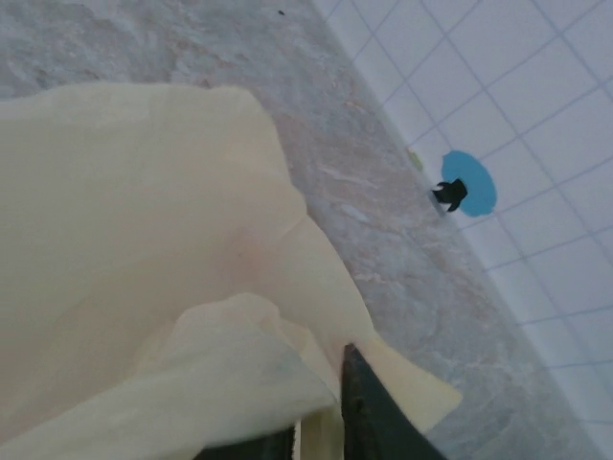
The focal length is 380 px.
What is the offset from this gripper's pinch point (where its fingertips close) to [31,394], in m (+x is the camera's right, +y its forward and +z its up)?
(-0.158, 0.112, -0.057)

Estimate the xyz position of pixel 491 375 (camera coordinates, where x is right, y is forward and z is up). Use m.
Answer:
(0.190, 0.388, -0.151)

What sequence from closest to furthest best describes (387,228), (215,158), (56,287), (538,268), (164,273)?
(56,287)
(164,273)
(215,158)
(387,228)
(538,268)

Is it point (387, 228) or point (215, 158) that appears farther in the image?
point (387, 228)

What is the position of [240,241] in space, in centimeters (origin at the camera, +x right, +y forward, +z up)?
(-5.7, 31.0, -0.9)

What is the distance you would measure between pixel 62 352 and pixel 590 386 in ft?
1.746

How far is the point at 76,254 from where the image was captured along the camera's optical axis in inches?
9.75

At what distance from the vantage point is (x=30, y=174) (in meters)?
0.249

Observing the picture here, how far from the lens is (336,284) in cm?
32.9

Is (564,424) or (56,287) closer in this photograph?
(56,287)

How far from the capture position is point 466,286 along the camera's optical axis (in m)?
0.428

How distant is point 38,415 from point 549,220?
477 millimetres

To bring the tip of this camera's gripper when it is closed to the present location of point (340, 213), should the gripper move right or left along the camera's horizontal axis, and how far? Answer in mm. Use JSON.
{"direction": "right", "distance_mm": 29}

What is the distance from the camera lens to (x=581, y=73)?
351mm

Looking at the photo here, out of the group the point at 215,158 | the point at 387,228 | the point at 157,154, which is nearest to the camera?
the point at 157,154

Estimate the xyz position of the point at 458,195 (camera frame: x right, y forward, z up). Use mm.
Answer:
(191, 482, 45)

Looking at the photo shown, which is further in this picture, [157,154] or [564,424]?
[564,424]

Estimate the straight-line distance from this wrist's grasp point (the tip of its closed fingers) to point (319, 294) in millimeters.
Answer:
222

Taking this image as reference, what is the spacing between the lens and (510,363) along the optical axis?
410 mm

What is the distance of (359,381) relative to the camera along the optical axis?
73 millimetres

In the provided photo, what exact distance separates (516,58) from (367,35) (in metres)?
0.200

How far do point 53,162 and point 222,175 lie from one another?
0.400 feet

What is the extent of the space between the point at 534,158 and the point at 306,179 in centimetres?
25.0

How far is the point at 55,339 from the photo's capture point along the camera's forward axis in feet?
0.731

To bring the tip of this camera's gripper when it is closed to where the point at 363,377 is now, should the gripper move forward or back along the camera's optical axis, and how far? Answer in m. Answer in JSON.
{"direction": "back", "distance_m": 0.021}

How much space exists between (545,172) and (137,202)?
15.88 inches

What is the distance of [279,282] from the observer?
0.305m
